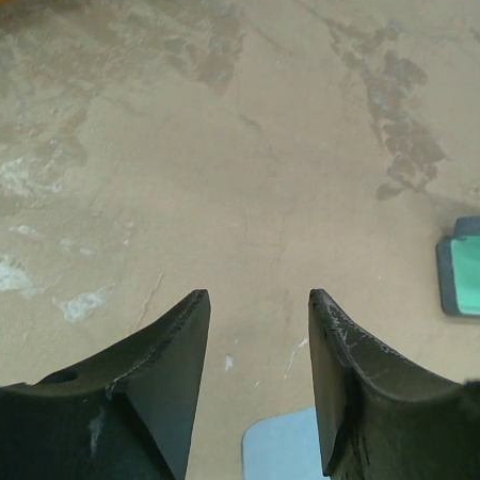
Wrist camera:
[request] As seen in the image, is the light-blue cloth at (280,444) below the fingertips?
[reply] yes
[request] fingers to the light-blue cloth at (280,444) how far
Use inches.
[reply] 5.7 in
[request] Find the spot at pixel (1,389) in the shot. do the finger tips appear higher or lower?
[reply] higher
